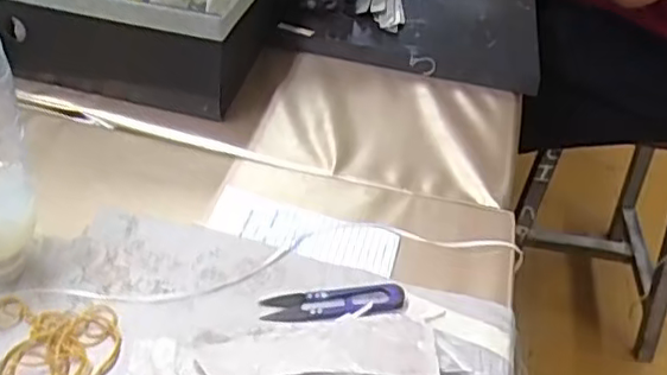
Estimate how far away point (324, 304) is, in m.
0.503
